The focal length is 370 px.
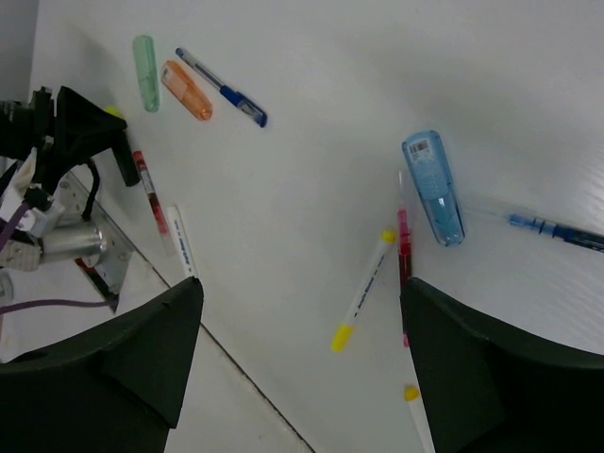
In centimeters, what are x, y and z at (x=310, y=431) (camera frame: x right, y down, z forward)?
(0.2, 20.5, 37.6)

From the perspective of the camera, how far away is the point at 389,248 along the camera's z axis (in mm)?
300

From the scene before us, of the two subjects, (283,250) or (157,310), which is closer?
(157,310)

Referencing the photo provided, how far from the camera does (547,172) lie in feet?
0.767

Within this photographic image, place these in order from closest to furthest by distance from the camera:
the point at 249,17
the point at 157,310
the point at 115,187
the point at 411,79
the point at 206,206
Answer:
the point at 157,310
the point at 411,79
the point at 249,17
the point at 206,206
the point at 115,187

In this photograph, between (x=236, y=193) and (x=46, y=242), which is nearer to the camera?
(x=236, y=193)

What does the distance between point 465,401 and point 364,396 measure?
0.267 meters

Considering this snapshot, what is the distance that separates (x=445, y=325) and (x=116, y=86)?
522 millimetres

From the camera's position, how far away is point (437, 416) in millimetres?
110

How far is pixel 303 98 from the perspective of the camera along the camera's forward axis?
1.069ft

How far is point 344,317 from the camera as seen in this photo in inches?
13.13

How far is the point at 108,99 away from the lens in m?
0.494

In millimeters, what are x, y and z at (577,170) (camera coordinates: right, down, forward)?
(165, -37, 225)

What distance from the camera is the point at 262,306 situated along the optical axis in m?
0.389

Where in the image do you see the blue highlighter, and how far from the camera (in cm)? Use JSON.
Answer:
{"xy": [435, 189], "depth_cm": 26.4}

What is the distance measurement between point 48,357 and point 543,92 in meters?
0.276

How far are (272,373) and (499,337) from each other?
0.344 metres

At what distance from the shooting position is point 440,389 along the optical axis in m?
0.108
